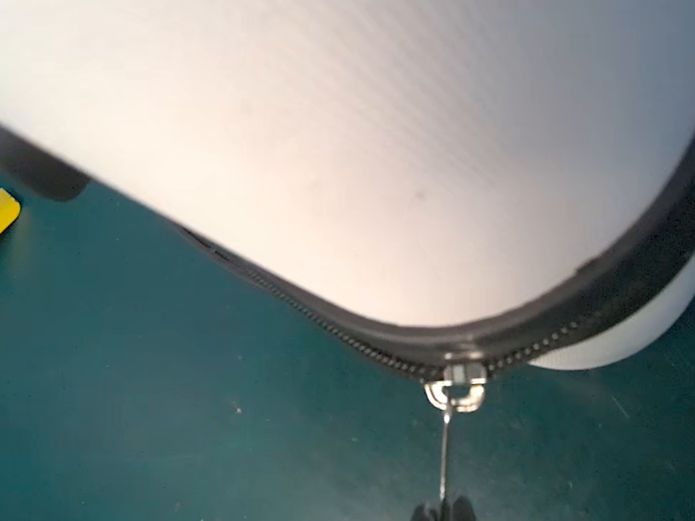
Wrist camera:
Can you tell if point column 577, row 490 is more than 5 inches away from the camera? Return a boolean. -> true
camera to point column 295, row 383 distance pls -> about 25.9 centimetres
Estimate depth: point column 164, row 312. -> about 34.6 centimetres
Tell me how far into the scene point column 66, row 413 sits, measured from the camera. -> about 37.8 centimetres
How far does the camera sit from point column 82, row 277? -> about 42.7 centimetres
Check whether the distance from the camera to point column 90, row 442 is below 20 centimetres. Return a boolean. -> false
